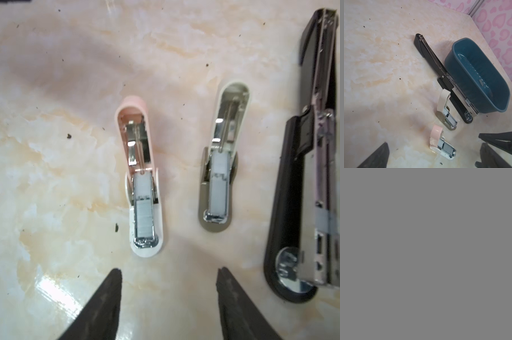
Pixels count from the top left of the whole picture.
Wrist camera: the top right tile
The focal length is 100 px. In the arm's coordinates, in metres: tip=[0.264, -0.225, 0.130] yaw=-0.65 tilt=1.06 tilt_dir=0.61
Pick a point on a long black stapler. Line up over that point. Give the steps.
Long black stapler: at (429, 53)
Going straight down, the gripper lands at: (400, 151)
Gap right in the picture ≈ 0.036 m
Gap up in the picture ≈ 0.227 m
Picture right, in the arm's axes = (cos(yaw), sin(yaw)) = (cos(-0.65), sin(-0.65)) = (0.796, -0.605)
Picture up, in the arm's axes = (-sin(yaw), cos(yaw)) = (0.605, 0.796)
Move = gap right × picture right + gap up × picture up = 0.036 × (0.796, -0.605) + 0.227 × (0.605, 0.796) = (0.166, 0.159) m
New position = tip + move = (0.264, -0.225) + (0.166, 0.159) = (0.430, -0.066) m
Distance to move = √(0.166² + 0.159²) = 0.230 m
Lined up to begin with (within 0.02 m)? 0.230 ≥ 0.02, so no
